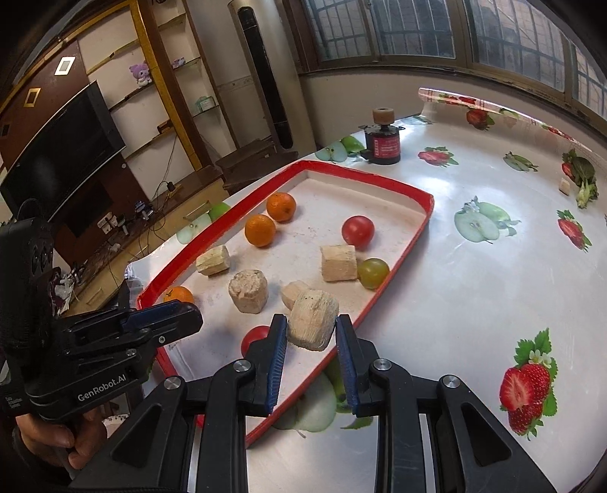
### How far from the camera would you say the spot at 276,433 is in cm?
13.5 centimetres

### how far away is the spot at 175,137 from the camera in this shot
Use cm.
150.3 centimetres

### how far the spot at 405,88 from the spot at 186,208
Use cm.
170.8 centimetres

